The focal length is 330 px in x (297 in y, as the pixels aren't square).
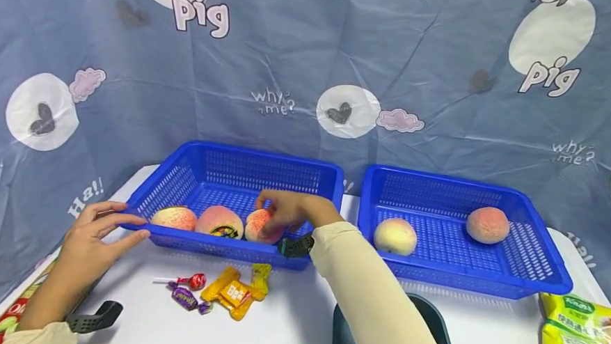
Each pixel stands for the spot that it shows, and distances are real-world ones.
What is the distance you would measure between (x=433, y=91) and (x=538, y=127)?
239 millimetres

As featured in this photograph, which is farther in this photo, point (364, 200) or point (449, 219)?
point (449, 219)

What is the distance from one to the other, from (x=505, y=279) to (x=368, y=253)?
392 mm

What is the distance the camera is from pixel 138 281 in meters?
0.57

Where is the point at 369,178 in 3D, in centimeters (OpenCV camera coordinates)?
(13.2, 1.5, 67.3)

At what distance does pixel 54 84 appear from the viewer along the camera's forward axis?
20.27 inches

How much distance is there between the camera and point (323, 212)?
0.49 metres

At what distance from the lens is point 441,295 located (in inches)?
22.92

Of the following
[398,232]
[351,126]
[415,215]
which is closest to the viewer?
[398,232]

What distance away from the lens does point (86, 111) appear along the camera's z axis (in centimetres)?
60.9

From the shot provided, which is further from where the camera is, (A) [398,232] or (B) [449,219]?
(B) [449,219]

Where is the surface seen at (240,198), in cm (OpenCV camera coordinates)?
(-14.2, 6.4, 74.6)

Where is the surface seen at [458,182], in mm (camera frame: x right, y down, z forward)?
(332, 26, 704)

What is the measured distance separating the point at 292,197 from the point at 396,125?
275mm

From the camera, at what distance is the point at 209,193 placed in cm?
74.9

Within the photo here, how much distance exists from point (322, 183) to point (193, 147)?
28.6 centimetres

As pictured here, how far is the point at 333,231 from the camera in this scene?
0.45m

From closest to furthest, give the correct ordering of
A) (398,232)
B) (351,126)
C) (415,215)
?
(398,232) → (351,126) → (415,215)

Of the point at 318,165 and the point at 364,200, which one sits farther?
the point at 318,165

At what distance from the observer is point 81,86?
58.2 centimetres

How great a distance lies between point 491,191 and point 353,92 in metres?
0.39

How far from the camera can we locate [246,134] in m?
0.72

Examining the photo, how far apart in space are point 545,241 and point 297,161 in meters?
0.49
